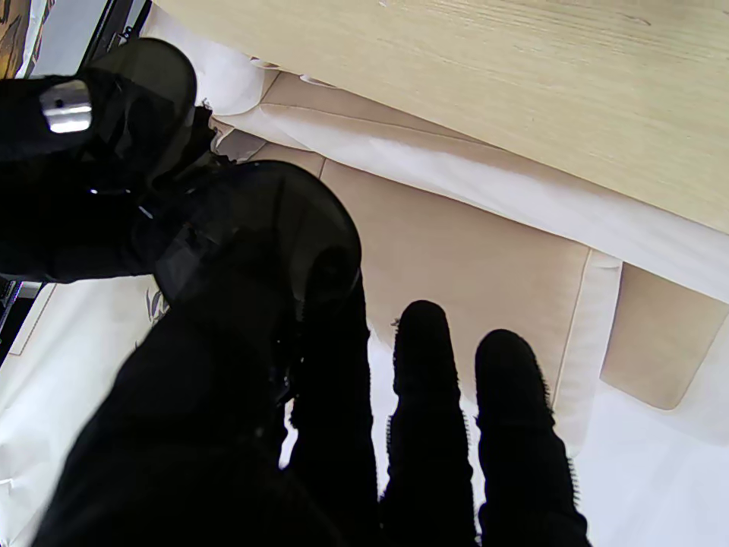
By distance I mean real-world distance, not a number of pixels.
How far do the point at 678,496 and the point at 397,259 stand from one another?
14.25 inches

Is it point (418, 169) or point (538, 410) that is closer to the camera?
point (538, 410)

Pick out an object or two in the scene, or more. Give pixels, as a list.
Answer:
- dark lens [264,235]

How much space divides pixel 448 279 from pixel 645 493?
27.6cm

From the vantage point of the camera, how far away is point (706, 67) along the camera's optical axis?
0.246 m

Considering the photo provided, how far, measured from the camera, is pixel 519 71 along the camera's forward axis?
13.87 inches

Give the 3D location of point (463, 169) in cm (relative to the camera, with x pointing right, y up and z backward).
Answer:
(12.4, 13.0, -53.3)

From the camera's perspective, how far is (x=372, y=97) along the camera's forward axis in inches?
24.57

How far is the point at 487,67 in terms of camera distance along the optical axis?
371mm

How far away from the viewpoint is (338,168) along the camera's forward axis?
646mm

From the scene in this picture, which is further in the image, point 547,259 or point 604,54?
point 547,259

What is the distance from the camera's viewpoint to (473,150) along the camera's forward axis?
1.714 feet

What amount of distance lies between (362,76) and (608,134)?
0.329 m

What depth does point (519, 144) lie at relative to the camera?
18.63 inches

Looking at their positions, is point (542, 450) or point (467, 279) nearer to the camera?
point (542, 450)

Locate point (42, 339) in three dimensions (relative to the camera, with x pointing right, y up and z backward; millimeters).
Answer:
(-692, -141, -844)

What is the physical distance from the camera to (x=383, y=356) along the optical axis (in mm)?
522

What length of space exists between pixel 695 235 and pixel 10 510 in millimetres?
1175
